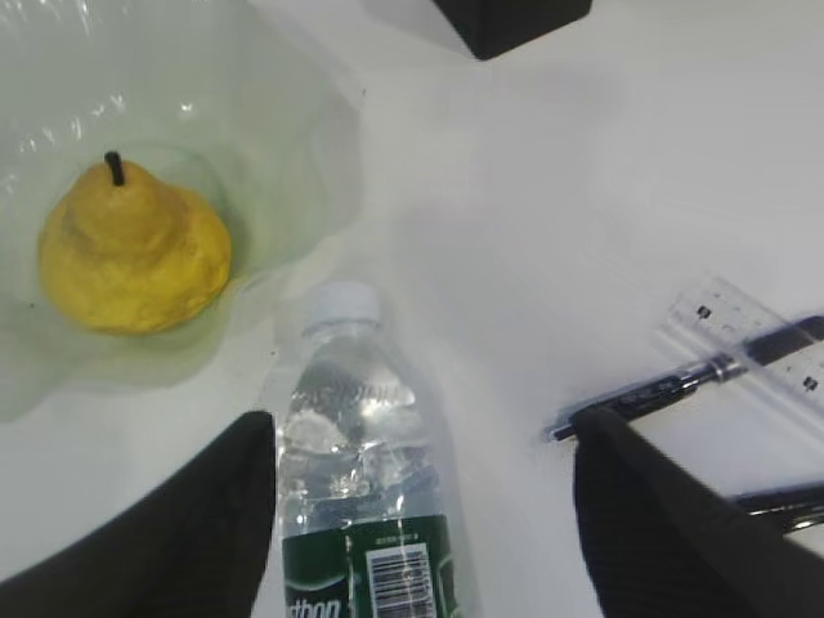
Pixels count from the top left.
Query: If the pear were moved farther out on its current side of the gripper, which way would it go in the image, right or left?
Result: left
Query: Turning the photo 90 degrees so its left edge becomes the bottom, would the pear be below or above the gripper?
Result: below
